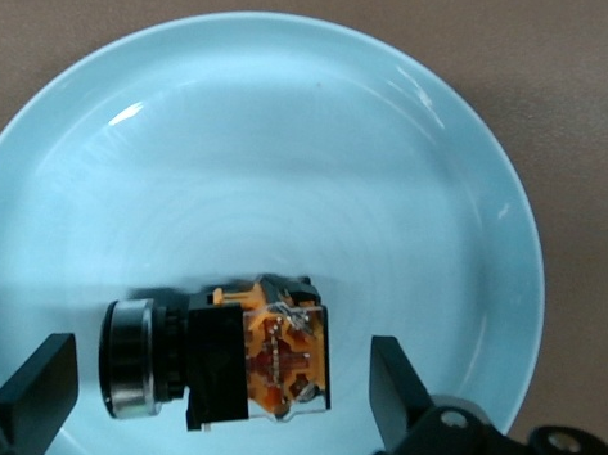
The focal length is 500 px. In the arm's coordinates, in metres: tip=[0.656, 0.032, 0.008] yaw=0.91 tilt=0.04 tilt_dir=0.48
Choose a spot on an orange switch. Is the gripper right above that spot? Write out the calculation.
Orange switch: pixel (225, 357)
Where the gripper would land: (223, 363)
Gap right in the image ≈ 0.001 m
Gap up in the image ≈ 0.011 m
Image right, in the arm's axes = (cos(yaw), sin(yaw)) = (cos(0.91), sin(0.91)) = (0.614, 0.790)
Image up, in the arm's axes = (-sin(yaw), cos(yaw)) = (-0.790, 0.614)
Move = gap right * image right + gap up * image up = 0.001 * (0.614, 0.790) + 0.011 * (-0.790, 0.614) = (-0.008, 0.008) m
Goal = tip + move = (0.656, 0.032) + (-0.008, 0.008) = (0.648, 0.040) m
Length of the move = sqrt((-0.008)^2 + 0.008^2) = 0.011 m
Lined up (within 0.02 m)? 0.011 < 0.02, so yes
